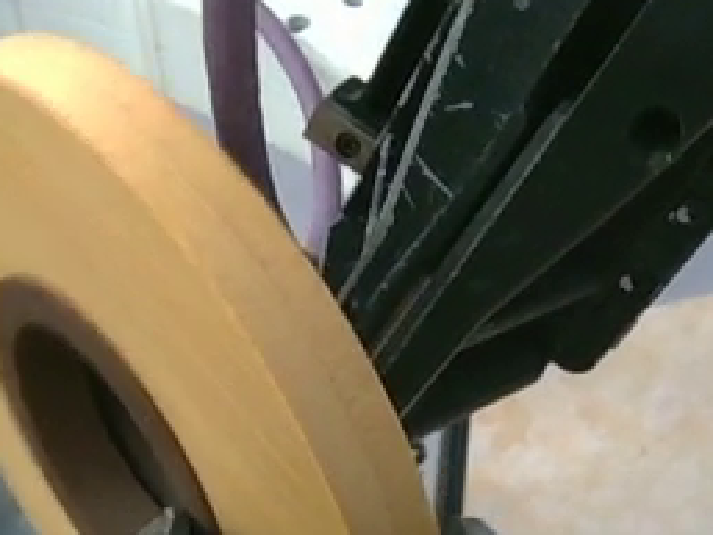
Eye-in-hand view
Of point [553, 322] and point [181, 425], which sits deeper in the scene? Tell me briefly. Point [553, 322] is more distant.
Of point [320, 311] and point [570, 284], which sits deeper in the scene? Tell me briefly. Point [570, 284] is more distant.
Of point [237, 242] and point [43, 334], which sits deeper in the scene? Tell me briefly. Point [43, 334] is more distant.
Please give distance of point [181, 425] from point [553, 322]. Tell me briefly. Around 103 mm.
What distance is point [67, 422] from the camera at? Tell me briefly. The depth is 177 mm.
I need the actual distance from point [570, 284] to point [237, 242], not the on-screen one. Tell me briefly. They're about 99 mm apart.
